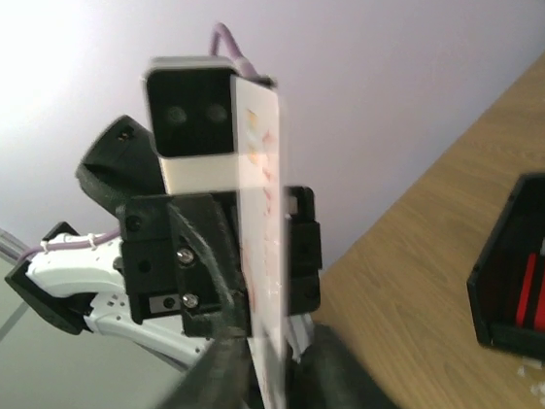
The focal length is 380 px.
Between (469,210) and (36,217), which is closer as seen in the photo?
(469,210)

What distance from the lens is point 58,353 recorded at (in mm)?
770

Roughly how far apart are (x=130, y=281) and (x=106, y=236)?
23.4cm

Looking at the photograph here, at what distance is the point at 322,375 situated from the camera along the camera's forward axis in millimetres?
72

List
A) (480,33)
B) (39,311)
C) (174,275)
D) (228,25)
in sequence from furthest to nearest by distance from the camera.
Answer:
(480,33) → (228,25) → (39,311) → (174,275)

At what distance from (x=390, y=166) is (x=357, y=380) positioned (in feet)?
2.364

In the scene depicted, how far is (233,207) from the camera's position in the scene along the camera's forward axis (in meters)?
0.180

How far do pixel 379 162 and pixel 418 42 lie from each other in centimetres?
22.5

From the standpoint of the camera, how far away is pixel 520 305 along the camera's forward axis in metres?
0.370

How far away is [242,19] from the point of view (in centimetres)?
64.3

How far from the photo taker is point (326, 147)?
0.721 meters

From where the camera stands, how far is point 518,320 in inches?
14.35

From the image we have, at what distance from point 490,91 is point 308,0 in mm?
386

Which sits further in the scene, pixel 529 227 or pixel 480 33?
pixel 480 33

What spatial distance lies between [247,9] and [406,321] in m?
0.547

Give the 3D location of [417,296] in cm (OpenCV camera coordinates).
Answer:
(19.7, 12.6, 51.0)

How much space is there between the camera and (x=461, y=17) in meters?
0.684

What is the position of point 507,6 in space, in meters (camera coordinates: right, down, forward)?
(0.426, -0.359, 0.688)

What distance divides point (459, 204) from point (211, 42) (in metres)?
0.477

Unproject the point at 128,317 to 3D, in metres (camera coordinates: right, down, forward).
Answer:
(-0.179, 0.141, 0.470)

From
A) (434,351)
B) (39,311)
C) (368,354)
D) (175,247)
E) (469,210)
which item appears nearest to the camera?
(175,247)

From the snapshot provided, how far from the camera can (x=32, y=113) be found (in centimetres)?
62.5

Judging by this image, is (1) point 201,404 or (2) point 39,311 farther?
(2) point 39,311
